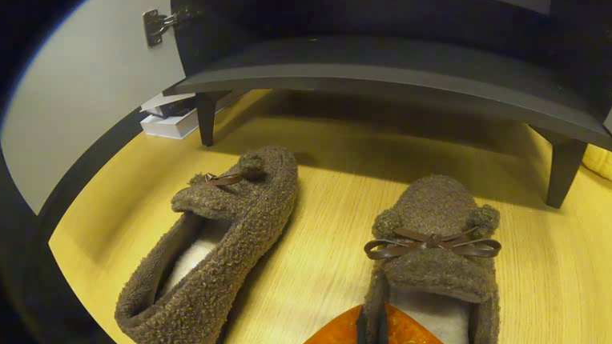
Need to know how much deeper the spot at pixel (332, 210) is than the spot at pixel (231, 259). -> roughly 7.0 cm
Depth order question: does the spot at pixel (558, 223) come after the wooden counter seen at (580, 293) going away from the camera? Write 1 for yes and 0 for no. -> 1
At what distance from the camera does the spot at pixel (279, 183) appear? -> roughly 20.2 cm
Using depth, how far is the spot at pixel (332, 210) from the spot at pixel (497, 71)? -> roughly 22.9 cm
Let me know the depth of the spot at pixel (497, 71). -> roughly 18.4 cm
